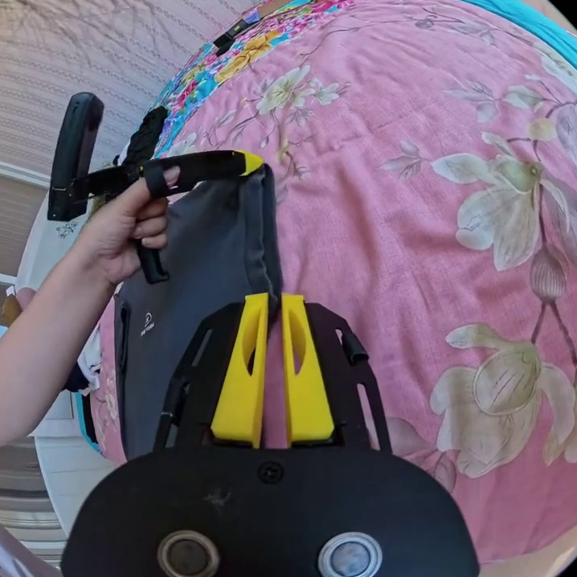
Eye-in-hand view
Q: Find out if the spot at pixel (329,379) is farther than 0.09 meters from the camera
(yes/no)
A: no
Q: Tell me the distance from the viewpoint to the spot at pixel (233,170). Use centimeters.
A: 17.7 centimeters
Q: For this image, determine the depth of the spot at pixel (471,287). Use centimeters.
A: 10.2 centimeters
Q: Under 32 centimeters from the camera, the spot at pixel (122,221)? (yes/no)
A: yes
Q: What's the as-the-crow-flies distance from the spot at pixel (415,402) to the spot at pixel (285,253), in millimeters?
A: 136 millimeters
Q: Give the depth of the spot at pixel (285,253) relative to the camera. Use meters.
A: 0.176 meters
